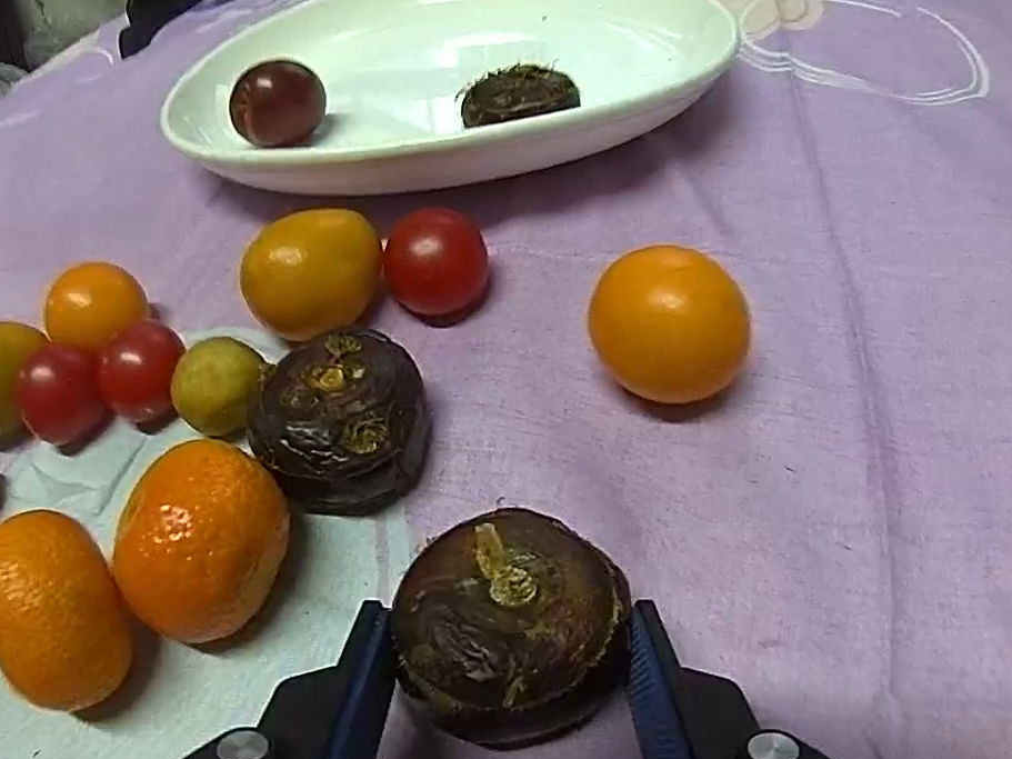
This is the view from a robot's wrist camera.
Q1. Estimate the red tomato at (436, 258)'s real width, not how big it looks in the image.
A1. 1.2 inches

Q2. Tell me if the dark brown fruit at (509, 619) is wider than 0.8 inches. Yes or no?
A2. yes

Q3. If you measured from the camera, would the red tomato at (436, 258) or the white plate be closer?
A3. the red tomato

